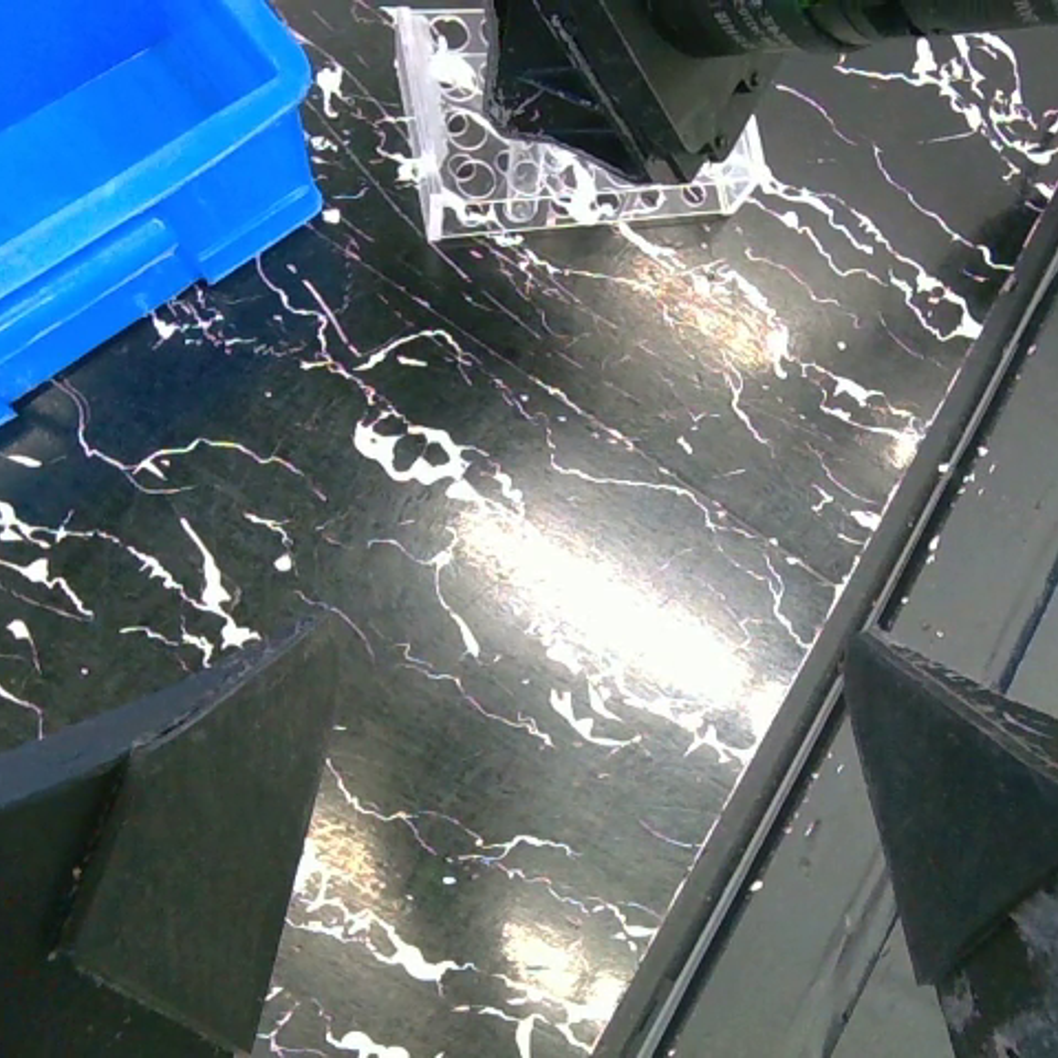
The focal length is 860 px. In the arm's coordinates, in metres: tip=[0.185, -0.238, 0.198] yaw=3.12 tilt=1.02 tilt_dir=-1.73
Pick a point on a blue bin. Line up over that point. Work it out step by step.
Blue bin: pixel (102, 153)
Spot straight below the gripper: (494, 653)
Error right in the picture ≈ -0.151 m
Error up in the picture ≈ 0.180 m
Picture right, in the arm's axes = (cos(yaw), sin(yaw)) = (cos(3.12), sin(3.12)) = (-1.000, 0.022)
Picture up, in the arm's axes = (-sin(yaw), cos(yaw)) = (-0.022, -1.000)
Move = error right * picture right + error up * picture up = -0.151 * (-1.000, 0.022) + 0.180 * (-0.022, -1.000) = (0.147, -0.183) m
Target = tip + move = (0.185, -0.238) + (0.147, -0.183) = (0.332, -0.421) m
Distance to move = sqrt(0.147^2 + (-0.183)^2) = 0.235 m
Lined up before moving (within 0.02 m)? 0.235 >= 0.02, so no
